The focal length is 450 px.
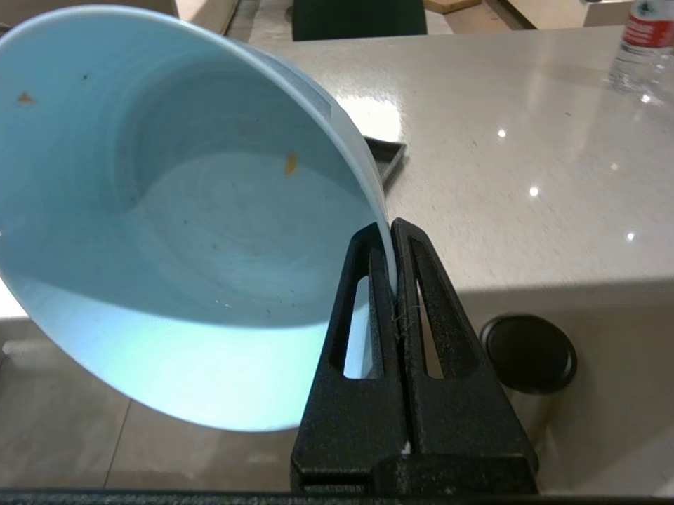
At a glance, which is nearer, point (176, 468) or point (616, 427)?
point (616, 427)

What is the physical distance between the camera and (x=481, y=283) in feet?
1.25

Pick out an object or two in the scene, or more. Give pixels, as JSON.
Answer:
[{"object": "emptied dish", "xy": [168, 210]}]

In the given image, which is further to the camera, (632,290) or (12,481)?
(12,481)

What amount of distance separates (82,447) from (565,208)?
127.1 cm

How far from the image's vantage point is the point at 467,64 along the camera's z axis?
0.70 m

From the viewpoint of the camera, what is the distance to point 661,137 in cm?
53.7

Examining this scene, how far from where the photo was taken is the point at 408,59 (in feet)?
2.39

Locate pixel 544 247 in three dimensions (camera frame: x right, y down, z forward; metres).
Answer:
(0.192, -0.005, 0.411)

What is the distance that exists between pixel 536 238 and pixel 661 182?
0.601 ft

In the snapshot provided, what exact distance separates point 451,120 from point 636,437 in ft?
2.18

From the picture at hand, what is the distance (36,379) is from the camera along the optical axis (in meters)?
1.33

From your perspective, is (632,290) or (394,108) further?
(394,108)

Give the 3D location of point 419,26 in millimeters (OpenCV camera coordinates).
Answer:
(234, -644, 1276)

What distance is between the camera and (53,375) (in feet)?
4.38

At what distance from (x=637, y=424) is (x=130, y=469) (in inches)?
44.31

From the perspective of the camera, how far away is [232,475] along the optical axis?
3.629ft

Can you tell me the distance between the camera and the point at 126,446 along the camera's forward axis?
1168 mm
